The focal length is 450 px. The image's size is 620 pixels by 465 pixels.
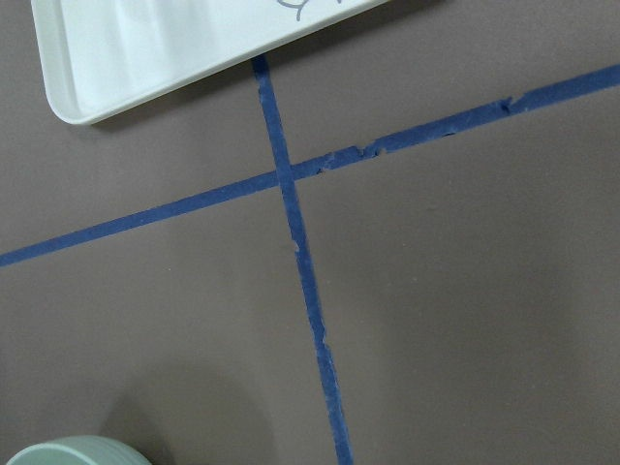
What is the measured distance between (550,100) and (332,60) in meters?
0.121

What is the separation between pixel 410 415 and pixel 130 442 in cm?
20.7

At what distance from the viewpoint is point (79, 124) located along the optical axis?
1.069ft

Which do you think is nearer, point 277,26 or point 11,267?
point 277,26

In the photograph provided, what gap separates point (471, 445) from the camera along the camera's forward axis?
0.798 feet

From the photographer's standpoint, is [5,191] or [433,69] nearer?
[433,69]

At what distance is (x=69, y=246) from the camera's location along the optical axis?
1.130ft

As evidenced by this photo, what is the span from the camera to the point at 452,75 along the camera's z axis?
0.799 ft

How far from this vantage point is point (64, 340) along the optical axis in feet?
1.139

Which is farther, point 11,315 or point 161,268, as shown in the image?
point 11,315

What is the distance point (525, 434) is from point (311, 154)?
7.63 inches

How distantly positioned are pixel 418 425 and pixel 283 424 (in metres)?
0.084

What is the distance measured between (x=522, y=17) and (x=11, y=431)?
0.474 m

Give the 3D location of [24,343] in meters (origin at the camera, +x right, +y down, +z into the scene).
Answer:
(-0.233, 0.091, 0.363)

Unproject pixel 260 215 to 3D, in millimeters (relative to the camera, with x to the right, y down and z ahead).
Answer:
(-33, -10, 286)

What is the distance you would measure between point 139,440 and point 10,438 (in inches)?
5.43

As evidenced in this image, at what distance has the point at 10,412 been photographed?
37.0 cm

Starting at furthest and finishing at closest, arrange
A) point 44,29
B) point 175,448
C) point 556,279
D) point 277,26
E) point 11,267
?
point 11,267 > point 44,29 > point 175,448 > point 277,26 > point 556,279

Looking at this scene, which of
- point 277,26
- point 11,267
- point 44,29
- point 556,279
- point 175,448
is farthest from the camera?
point 11,267

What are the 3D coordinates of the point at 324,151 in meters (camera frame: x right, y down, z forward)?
(0.008, -0.048, 0.270)

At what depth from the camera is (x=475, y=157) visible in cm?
24.0

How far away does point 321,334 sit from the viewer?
0.895ft

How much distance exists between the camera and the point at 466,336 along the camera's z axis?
0.243 metres
